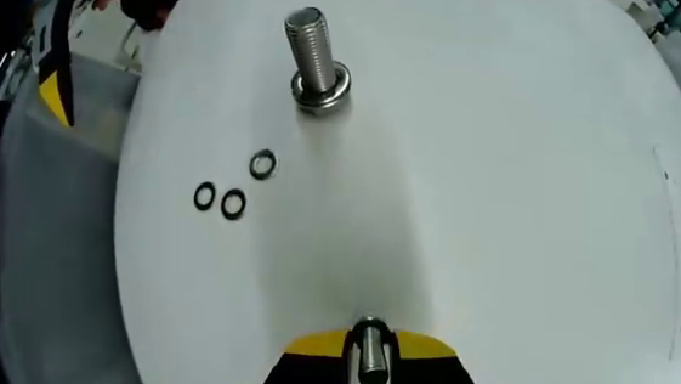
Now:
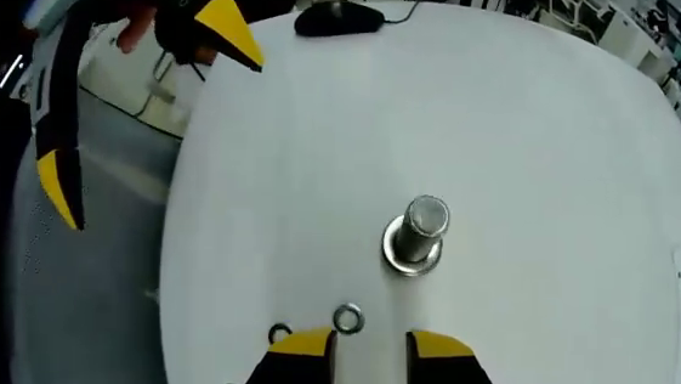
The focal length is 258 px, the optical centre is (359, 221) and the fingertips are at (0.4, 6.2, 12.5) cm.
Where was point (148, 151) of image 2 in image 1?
[110, 92]
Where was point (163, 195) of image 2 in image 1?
[117, 141]
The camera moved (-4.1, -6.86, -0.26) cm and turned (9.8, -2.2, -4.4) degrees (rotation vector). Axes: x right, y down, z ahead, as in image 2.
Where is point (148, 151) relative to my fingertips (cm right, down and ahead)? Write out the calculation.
Same point in image 1: (110, 92)
Lens distortion: too large to triangulate
Depth: about 18.5 cm
Right of the camera: about -20.9 cm
Down from the camera: about -6.9 cm
Offset = (right, down, depth) - fingertips = (-20.9, -6.9, 18.5) - (0.4, 6.2, 12.5) = (-21.3, -13.1, 6.0) cm
Between the fingers? no
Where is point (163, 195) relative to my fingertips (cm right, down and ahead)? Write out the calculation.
Same point in image 1: (117, 141)
Lens distortion: too large to triangulate
Depth: about 19.7 cm
Right of the camera: about -19.1 cm
Down from the camera: about -2.5 cm
Offset = (right, down, depth) - fingertips = (-19.1, -2.5, 19.7) - (0.4, 6.2, 12.5) = (-19.5, -8.7, 7.2) cm
Between the fingers? no
